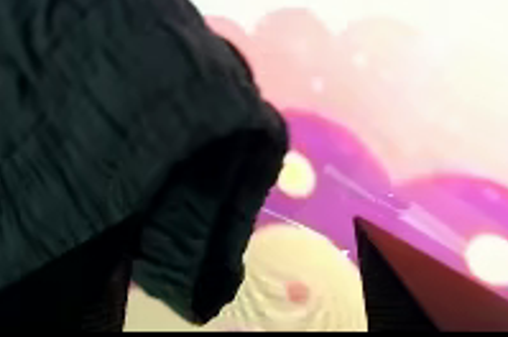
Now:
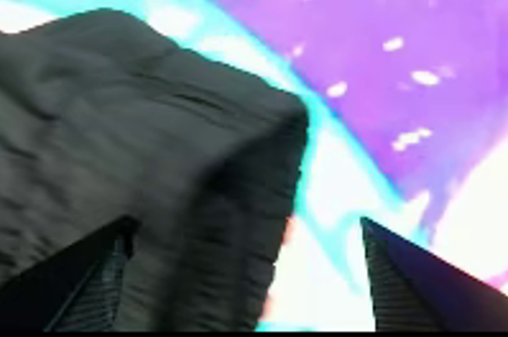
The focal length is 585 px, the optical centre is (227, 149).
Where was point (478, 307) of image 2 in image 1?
on the gripper
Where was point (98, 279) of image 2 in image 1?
on the gripper
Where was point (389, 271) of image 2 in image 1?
on the gripper
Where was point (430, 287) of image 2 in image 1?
on the gripper
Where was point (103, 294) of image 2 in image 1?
on the gripper
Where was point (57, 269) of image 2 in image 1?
on the gripper
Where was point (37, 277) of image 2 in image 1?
on the gripper
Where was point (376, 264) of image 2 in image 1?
on the gripper
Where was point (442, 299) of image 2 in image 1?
on the gripper
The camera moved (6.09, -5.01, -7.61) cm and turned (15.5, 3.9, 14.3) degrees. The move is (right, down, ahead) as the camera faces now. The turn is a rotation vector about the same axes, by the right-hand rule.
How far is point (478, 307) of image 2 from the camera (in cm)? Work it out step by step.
Same point in image 1: it moves with the camera, so can't triangulate
Estimated depth ≈ 13.2 cm
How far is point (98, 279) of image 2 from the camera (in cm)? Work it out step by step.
Same point in image 1: it moves with the camera, so can't triangulate
Estimated depth ≈ 16.1 cm
